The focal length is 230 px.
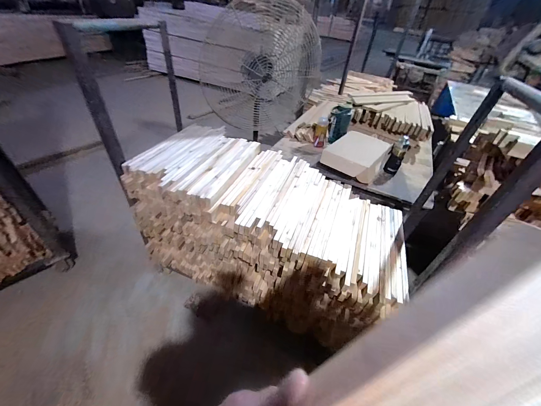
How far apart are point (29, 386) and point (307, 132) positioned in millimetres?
2045

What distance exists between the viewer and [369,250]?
968mm

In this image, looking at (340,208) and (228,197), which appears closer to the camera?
(228,197)

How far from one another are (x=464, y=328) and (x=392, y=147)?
137.9cm

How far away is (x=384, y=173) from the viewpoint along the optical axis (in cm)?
136.9

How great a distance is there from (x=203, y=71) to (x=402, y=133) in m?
1.32

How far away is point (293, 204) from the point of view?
0.98 metres

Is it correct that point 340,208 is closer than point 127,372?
Yes

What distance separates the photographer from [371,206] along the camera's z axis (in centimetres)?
119.9

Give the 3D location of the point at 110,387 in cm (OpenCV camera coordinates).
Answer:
(-78.7, 90.6, 114.9)

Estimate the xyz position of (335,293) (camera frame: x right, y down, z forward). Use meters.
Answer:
(0.249, 0.344, 0.890)

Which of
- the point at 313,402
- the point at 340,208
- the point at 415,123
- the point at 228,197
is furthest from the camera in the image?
the point at 415,123

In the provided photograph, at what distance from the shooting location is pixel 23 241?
48.42 inches

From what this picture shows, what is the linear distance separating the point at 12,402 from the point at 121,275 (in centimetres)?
68.4

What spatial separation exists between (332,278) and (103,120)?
1046 mm

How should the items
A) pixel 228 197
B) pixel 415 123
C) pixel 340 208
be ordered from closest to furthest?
1. pixel 228 197
2. pixel 340 208
3. pixel 415 123

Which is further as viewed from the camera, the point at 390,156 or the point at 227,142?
the point at 390,156

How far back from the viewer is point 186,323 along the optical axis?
1.38 meters

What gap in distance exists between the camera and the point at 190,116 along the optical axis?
51.37 inches

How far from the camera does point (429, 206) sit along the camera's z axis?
1187 mm

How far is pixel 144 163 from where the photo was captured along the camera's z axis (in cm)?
99.8

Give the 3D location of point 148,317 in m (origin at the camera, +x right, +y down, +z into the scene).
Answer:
(-0.731, 0.687, 1.407)
